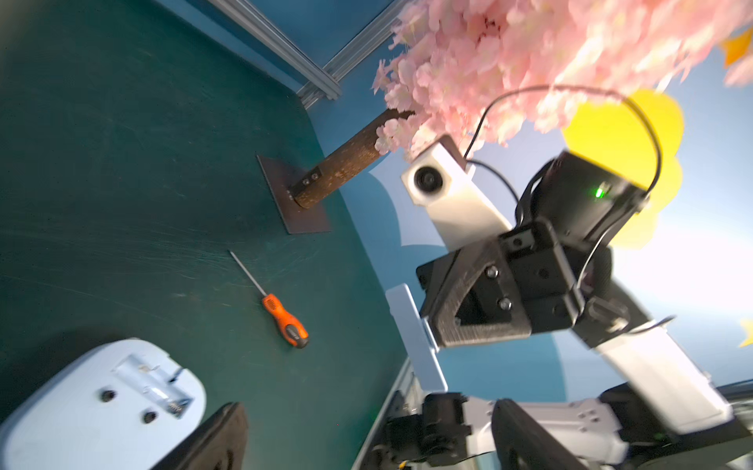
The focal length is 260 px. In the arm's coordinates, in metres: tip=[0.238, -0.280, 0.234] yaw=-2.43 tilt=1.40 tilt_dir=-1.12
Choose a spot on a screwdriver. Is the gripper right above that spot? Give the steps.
Screwdriver: at (294, 331)
Where the gripper would land: (136, 462)
Offset right in the image ≈ 0.114 m
Offset up in the image ≈ 0.147 m
Image right, in the arm's axes = (cos(yaw), sin(yaw)) = (cos(-2.43), sin(-2.43)) = (-0.757, -0.653)
Image up, in the arm's axes = (-sin(yaw), cos(yaw)) = (0.653, -0.757)
Move = offset right * image right + offset up * image up = 0.114 * (-0.757, -0.653) + 0.147 * (0.653, -0.757) = (0.010, -0.186) m
New position = tip + move = (0.238, -0.280) + (0.010, -0.186) = (0.248, -0.466) m
Length of the move = sqrt(0.010^2 + (-0.186)^2) = 0.186 m
Lined up (within 0.02 m)? 0.186 >= 0.02, so no
